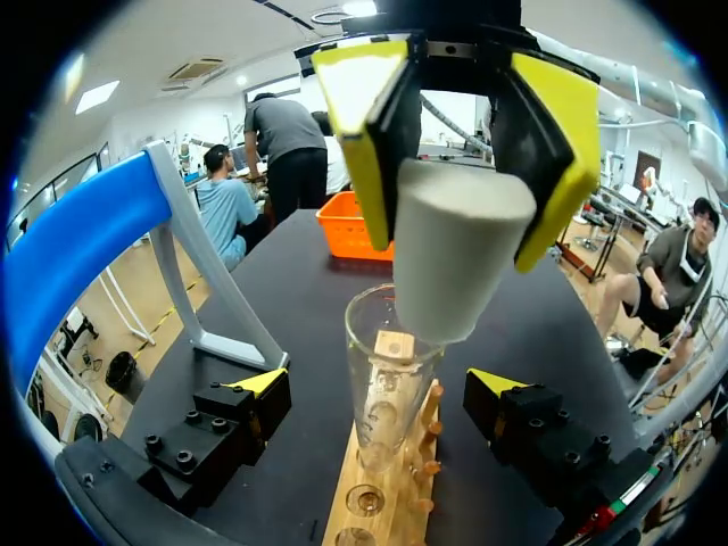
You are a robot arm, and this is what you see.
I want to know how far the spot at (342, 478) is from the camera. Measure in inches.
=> 6.2 in.
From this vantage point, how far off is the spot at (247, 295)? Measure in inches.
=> 14.7 in.
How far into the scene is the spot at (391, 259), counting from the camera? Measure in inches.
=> 17.4 in.
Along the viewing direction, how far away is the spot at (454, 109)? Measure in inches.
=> 138.1 in.
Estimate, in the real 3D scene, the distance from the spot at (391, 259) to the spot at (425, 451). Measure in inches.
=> 13.0 in.
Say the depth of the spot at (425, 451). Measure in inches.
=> 6.9 in.
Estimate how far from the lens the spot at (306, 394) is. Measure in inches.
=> 9.4 in.
